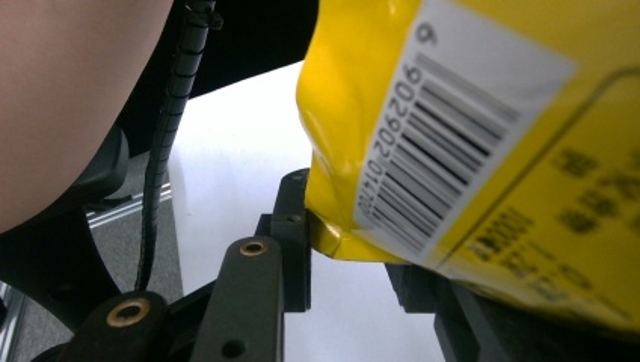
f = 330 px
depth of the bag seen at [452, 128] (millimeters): 46
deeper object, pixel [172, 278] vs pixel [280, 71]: pixel [172, 278]
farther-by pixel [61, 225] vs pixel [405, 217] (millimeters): 202
